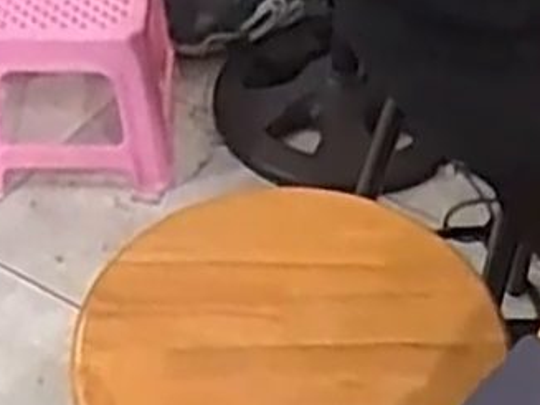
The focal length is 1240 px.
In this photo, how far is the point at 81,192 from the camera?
5.489ft

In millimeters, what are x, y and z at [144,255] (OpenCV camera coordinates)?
(-85, 36, 851)

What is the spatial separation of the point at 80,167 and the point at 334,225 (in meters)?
0.837

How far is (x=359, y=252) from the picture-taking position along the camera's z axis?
866mm

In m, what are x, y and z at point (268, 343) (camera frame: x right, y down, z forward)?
(-0.001, 0.092, 0.809)

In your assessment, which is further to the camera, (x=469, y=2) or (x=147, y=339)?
(x=469, y=2)

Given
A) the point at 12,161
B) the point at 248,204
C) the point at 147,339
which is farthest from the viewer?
the point at 12,161

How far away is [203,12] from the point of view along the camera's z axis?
180.0 centimetres

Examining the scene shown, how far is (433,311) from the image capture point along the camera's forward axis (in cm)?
82.5

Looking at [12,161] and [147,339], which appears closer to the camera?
[147,339]

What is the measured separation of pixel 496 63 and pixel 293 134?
0.778 metres

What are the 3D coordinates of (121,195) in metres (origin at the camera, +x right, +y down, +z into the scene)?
(-0.196, -0.009, 1.659)

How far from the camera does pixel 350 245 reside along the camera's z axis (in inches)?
34.32

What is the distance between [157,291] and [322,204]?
0.152m

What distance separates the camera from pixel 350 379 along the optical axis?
0.786 metres

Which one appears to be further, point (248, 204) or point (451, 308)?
point (248, 204)

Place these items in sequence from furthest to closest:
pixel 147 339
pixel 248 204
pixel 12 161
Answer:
1. pixel 12 161
2. pixel 248 204
3. pixel 147 339

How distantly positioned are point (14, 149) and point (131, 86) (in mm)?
231

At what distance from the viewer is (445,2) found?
0.954 meters

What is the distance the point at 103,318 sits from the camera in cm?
81.5

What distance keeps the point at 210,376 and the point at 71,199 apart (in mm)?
924

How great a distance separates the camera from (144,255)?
2.792 ft
